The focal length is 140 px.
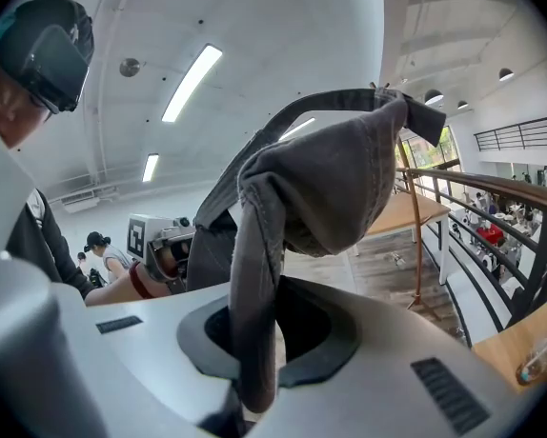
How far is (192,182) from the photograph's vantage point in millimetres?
4150

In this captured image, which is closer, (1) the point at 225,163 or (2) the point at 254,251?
(2) the point at 254,251

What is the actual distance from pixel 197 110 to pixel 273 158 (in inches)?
142.28

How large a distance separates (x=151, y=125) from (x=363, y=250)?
15.146 feet

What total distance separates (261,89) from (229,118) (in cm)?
110.8

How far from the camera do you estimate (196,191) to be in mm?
4268

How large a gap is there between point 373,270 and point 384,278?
8.37 inches

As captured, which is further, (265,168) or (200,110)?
(200,110)

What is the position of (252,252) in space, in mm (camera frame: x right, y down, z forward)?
(-11, 18, 75)

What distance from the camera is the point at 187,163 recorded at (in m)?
4.004

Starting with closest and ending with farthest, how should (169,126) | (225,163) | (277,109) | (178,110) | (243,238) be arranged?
(243,238) → (178,110) → (169,126) → (277,109) → (225,163)

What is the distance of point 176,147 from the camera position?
3.228 m

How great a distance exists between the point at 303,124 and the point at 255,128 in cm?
156.4

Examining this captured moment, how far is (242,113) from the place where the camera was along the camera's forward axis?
3.049 metres

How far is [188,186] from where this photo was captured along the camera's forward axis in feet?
13.382

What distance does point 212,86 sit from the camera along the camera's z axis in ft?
6.265

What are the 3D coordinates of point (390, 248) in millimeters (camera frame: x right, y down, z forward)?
(1640, 430, 1685)

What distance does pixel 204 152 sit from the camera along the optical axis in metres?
4.068

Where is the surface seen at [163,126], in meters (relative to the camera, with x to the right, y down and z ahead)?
(-2.412, -1.990, 2.302)

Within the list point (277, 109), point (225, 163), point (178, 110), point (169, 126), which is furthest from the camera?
point (225, 163)

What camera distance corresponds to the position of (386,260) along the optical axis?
58.52 inches

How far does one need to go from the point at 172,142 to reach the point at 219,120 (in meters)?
1.362

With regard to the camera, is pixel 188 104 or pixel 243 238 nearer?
pixel 243 238
